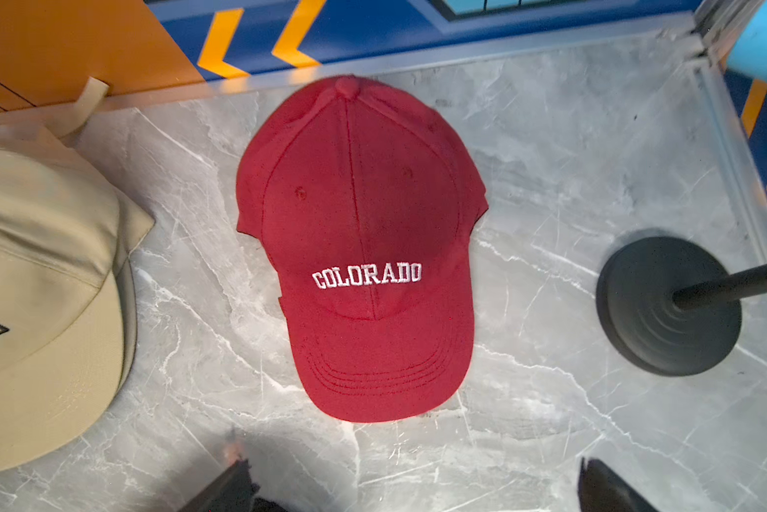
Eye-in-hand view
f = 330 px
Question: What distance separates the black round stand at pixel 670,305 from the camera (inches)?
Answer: 10.9 inches.

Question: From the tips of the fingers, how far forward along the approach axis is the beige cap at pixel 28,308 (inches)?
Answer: 6.5 inches.

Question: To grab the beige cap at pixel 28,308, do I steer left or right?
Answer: Left.

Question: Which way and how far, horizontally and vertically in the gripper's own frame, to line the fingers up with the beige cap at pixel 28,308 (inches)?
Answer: 12.2 inches left, 1.7 inches down.

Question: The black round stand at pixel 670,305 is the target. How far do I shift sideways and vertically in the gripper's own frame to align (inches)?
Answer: 8.3 inches right, 1.9 inches down.

